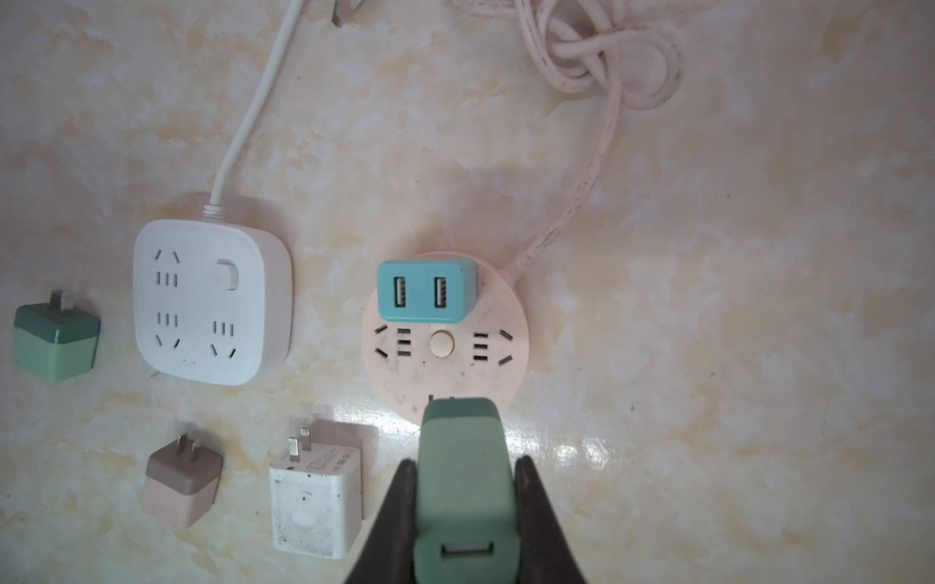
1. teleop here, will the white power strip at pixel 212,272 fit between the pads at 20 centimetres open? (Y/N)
Y.
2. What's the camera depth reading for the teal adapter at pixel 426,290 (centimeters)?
About 14.0 centimetres.
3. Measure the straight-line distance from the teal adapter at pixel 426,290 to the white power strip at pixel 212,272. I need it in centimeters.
About 15.6 centimetres.
